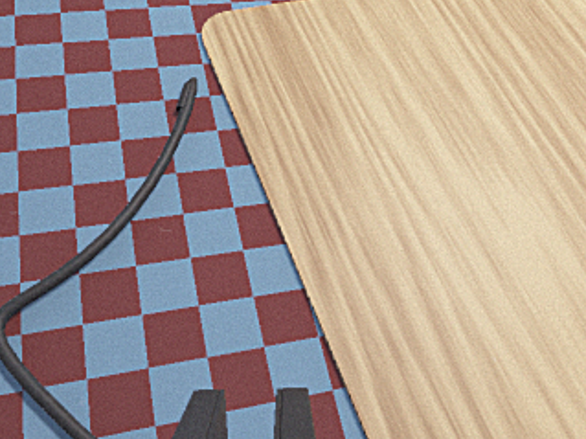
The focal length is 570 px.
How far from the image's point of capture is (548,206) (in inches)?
10.03

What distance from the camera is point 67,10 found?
297 millimetres

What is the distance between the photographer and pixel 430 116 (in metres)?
0.278

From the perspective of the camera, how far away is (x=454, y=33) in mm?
313

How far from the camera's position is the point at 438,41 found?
308 mm
